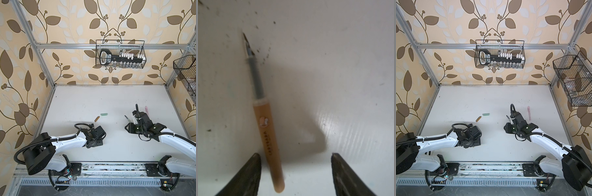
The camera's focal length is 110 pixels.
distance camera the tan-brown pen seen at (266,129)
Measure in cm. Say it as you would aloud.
eight centimetres

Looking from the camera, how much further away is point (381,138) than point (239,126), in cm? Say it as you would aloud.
two centimetres

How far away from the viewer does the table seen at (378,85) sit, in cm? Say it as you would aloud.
ten centimetres

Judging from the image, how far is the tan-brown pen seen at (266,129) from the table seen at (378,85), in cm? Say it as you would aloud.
ten centimetres

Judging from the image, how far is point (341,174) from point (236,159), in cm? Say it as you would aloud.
nine centimetres

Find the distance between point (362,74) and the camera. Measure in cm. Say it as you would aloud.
nine centimetres

